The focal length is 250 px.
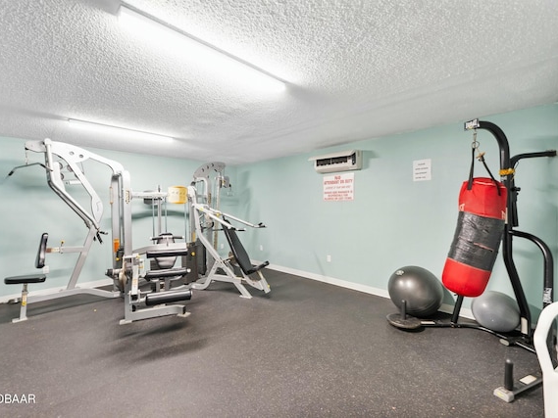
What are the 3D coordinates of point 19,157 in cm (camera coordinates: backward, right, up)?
(-324, -346, 69)

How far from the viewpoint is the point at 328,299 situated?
3374 mm

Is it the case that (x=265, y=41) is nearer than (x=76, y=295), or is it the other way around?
(x=265, y=41)

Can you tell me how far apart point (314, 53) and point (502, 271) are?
9.09 feet

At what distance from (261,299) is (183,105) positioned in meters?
2.49

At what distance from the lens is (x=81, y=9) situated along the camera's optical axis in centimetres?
116

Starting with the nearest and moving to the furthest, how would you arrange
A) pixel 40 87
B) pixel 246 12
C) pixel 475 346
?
1. pixel 246 12
2. pixel 40 87
3. pixel 475 346

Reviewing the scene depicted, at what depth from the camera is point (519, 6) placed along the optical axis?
124 centimetres

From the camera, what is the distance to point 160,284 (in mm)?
3677

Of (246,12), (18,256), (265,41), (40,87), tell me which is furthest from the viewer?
(18,256)

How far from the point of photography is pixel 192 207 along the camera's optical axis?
3816mm

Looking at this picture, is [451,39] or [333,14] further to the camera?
[451,39]

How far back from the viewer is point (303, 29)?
1354 millimetres

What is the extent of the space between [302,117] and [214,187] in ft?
11.2

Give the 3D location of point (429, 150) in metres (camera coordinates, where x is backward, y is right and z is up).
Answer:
(-3.10, 1.78, 0.70)

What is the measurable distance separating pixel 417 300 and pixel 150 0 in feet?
10.2

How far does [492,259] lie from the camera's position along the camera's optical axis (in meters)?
2.10

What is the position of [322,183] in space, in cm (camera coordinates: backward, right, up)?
(-418, 69, 42)

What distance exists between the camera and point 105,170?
3898 millimetres

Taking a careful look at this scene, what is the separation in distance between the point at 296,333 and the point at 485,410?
1382 millimetres

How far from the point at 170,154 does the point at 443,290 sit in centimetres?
442

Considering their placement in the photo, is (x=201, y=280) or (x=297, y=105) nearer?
(x=297, y=105)

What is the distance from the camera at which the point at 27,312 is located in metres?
2.84
